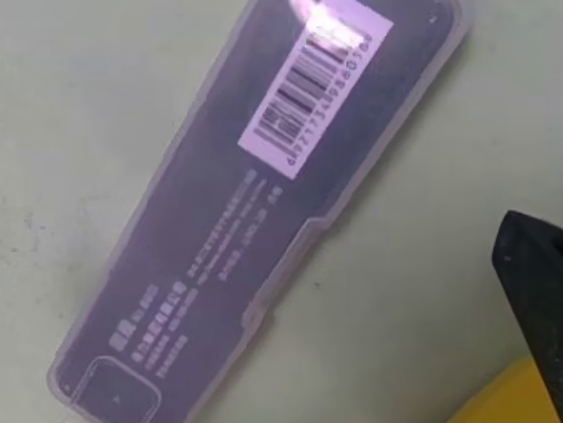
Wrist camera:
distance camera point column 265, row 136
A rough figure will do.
About 16 cm.
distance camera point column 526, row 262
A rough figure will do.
About 12 cm.
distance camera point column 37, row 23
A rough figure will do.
About 17 cm.
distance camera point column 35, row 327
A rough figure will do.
About 20 cm.
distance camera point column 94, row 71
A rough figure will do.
About 17 cm.
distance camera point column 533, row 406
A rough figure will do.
About 15 cm.
